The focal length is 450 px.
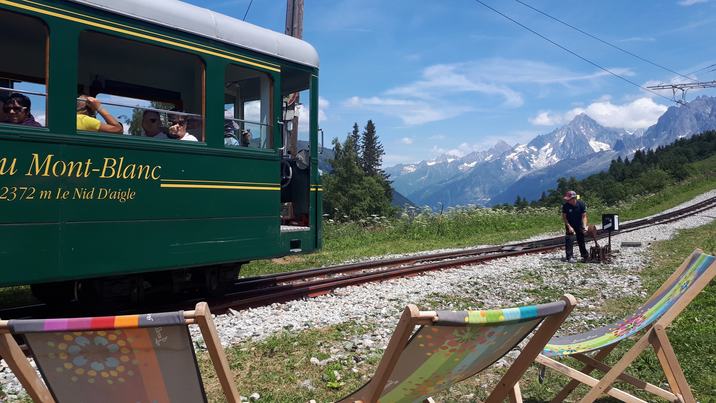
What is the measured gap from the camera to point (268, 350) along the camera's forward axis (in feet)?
14.1

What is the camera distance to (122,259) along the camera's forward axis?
4664 mm

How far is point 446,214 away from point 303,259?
9787 mm

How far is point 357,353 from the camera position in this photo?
13.9ft

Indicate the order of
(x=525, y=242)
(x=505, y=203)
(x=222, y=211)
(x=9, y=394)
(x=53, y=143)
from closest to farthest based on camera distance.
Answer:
(x=9, y=394) < (x=53, y=143) < (x=222, y=211) < (x=525, y=242) < (x=505, y=203)

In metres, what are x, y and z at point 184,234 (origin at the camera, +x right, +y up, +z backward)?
(-1.98, -0.38, -5.10)

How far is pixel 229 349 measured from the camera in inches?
171

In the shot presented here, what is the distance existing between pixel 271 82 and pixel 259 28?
68 cm

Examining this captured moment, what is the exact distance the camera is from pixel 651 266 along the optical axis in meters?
8.98

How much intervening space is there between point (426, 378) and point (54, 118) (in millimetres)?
4161

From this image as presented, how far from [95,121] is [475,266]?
24.7 feet

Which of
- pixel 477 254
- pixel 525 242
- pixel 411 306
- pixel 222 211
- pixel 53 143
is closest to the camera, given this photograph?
pixel 411 306

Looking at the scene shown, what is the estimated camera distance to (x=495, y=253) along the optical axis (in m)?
11.3

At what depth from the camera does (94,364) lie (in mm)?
1627

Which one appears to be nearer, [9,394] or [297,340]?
[9,394]

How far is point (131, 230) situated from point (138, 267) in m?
0.40

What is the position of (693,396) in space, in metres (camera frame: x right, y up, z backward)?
(2.45, -1.42, -3.27)

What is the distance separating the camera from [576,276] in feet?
27.0

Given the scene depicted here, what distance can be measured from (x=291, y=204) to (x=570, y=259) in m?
6.79

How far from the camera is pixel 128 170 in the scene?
4645 millimetres

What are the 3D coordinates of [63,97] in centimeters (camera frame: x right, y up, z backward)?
(-283, 99, -429)

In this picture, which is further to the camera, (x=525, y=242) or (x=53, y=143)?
(x=525, y=242)
